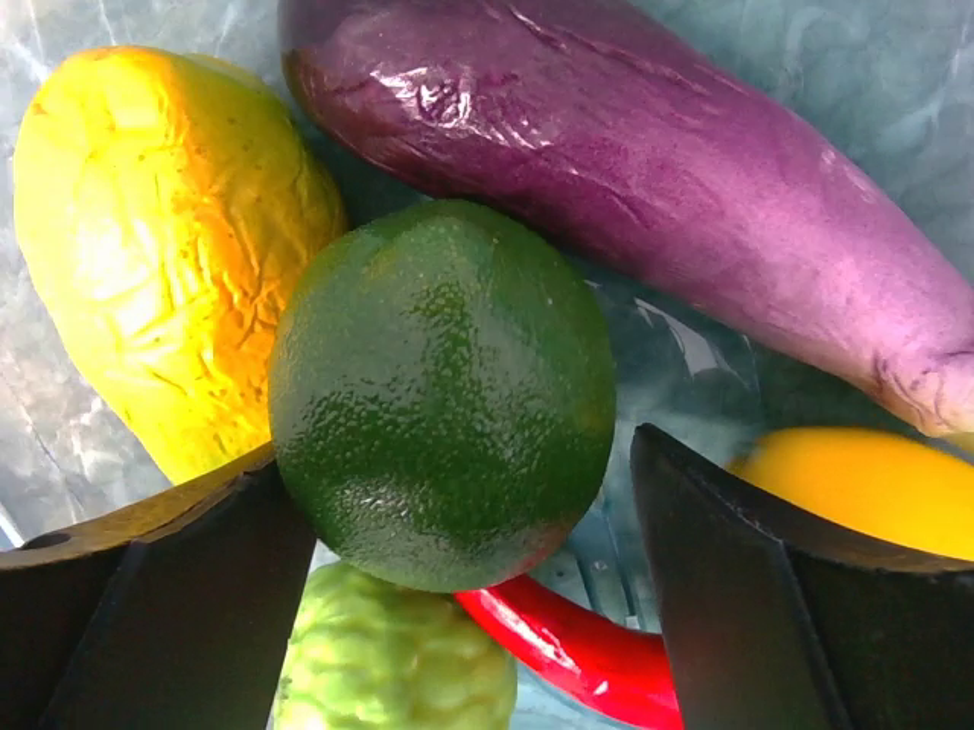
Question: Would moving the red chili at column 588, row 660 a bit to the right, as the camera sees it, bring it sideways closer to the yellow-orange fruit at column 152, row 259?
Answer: No

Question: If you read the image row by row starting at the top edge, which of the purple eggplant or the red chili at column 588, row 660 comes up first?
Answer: The purple eggplant

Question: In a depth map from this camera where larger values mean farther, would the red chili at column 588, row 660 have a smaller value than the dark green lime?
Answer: No

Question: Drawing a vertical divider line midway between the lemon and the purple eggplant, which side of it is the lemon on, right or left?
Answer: Right

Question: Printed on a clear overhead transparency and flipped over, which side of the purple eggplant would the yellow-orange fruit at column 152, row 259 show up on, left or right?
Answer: Right

